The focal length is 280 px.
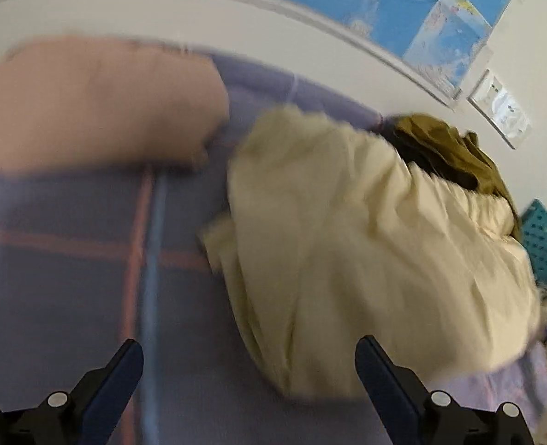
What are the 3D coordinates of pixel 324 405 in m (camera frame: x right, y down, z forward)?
(0.032, 0.104, 0.139)

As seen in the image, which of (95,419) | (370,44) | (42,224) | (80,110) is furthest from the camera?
(370,44)

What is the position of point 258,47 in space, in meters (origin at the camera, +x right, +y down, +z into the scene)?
(-0.015, -0.258, 0.361)

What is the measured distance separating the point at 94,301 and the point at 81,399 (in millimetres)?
80

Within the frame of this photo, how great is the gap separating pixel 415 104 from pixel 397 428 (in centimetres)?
52.6

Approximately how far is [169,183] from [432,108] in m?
0.496

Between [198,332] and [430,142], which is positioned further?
[430,142]

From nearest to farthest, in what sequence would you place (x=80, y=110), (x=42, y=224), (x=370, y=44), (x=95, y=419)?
(x=95, y=419)
(x=42, y=224)
(x=80, y=110)
(x=370, y=44)

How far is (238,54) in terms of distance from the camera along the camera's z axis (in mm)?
364

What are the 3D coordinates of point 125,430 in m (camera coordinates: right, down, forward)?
(-0.066, 0.093, 0.090)

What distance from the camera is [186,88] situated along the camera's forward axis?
235 mm

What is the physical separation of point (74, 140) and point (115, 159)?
0.037m

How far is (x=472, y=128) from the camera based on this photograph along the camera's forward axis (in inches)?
19.03

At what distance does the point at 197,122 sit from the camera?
0.732ft

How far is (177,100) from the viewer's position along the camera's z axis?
0.714 feet

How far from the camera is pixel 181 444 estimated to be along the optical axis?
97 mm

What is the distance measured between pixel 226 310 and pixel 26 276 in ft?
0.396

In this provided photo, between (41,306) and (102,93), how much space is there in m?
0.170

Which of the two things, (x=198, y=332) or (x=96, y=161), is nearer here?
(x=198, y=332)

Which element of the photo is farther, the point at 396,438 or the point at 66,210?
the point at 66,210

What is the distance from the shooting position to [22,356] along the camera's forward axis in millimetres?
86

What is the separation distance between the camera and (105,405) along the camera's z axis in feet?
0.201

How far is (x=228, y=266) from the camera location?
168 mm
